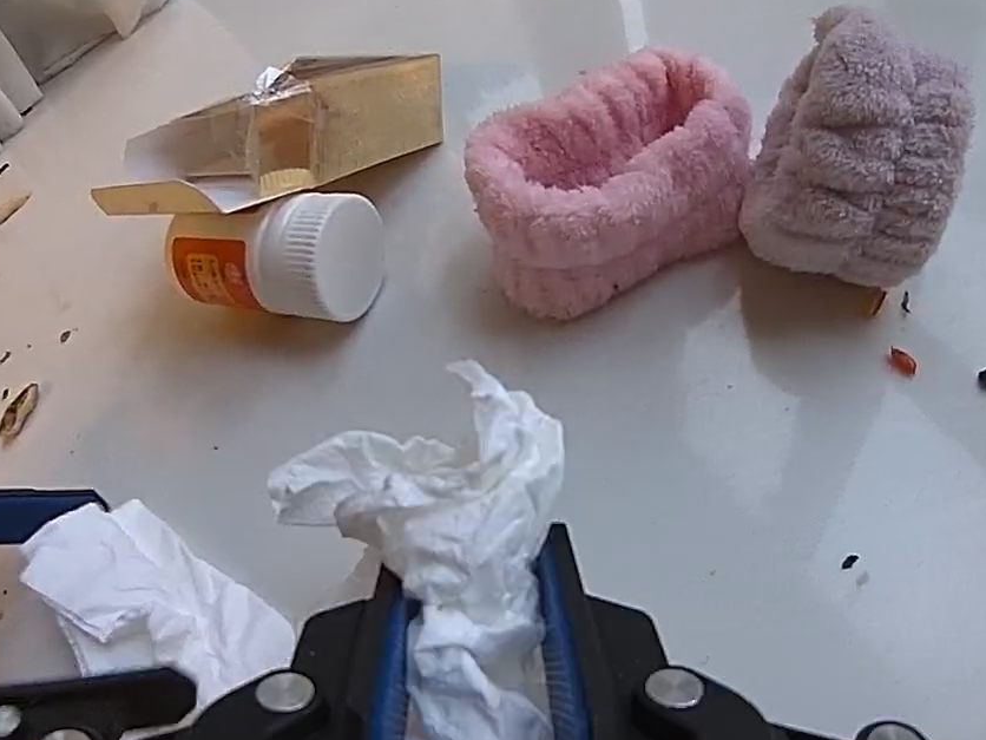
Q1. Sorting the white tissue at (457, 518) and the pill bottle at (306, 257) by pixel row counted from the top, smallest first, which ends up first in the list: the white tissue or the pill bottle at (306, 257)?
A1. The pill bottle

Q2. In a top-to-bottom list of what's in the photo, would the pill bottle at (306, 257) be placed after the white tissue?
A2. No

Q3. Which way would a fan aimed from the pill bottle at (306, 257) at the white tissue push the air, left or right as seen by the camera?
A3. Right

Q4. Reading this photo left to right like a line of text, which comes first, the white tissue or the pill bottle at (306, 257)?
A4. The pill bottle

